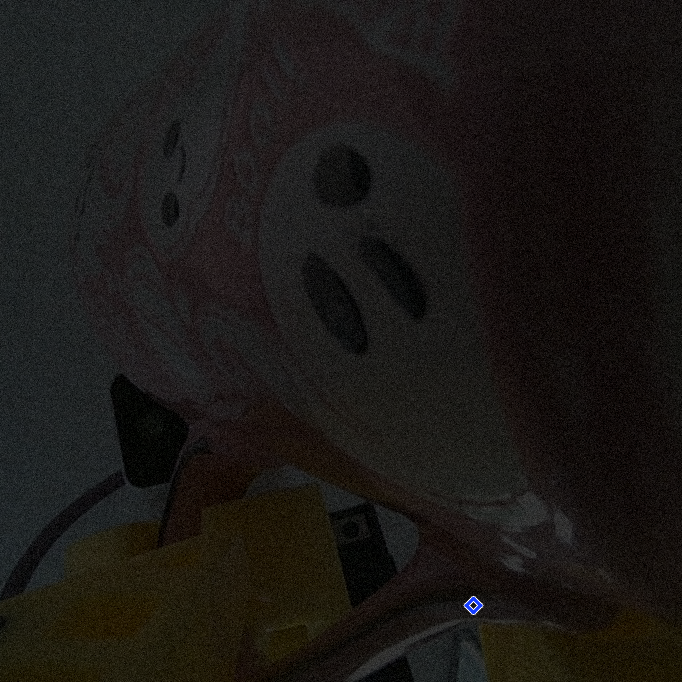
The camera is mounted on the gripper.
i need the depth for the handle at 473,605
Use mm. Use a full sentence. The z-distance from the camera to the handle at 473,605 is 71 mm.
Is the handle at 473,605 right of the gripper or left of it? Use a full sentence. To bring the tool in line with the handle at 473,605, nudge it right.
